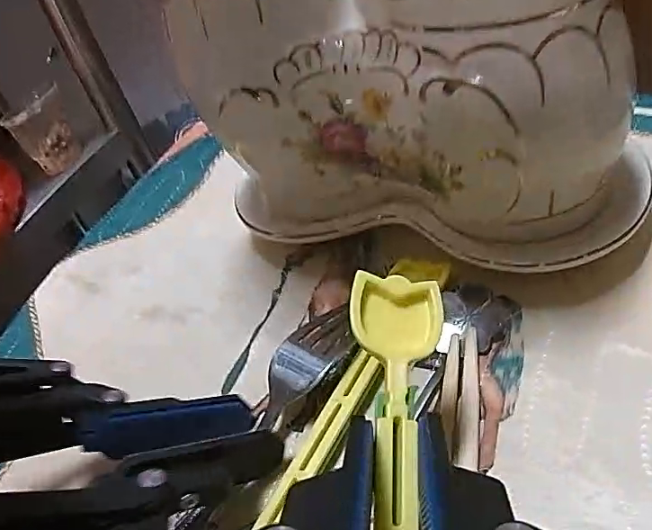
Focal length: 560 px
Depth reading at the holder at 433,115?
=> Depth: 16 cm.
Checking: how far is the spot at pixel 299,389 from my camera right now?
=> Around 18 cm.
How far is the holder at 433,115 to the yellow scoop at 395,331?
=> Around 6 cm.
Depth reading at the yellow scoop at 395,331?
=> About 14 cm from the camera.
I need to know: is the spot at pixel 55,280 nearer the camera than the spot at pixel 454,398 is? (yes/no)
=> no
